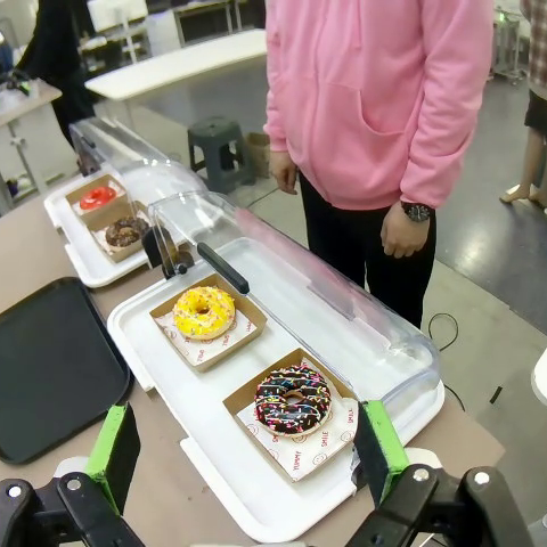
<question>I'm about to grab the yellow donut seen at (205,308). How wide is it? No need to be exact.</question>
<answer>9 centimeters.</answer>
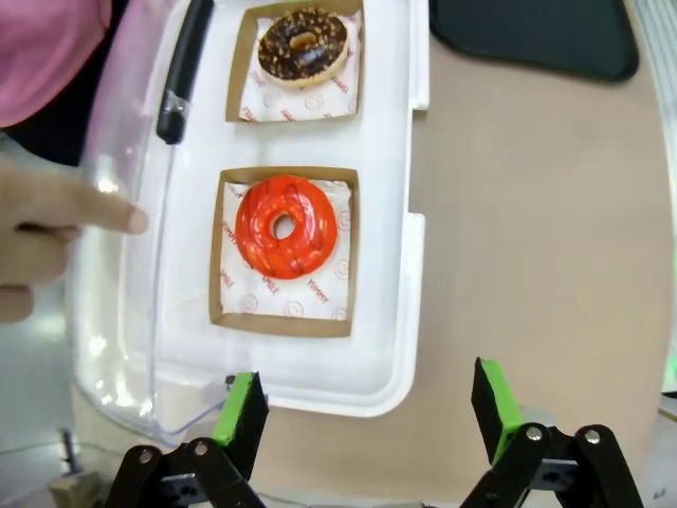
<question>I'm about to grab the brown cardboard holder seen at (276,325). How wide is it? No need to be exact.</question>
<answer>14 centimeters.</answer>
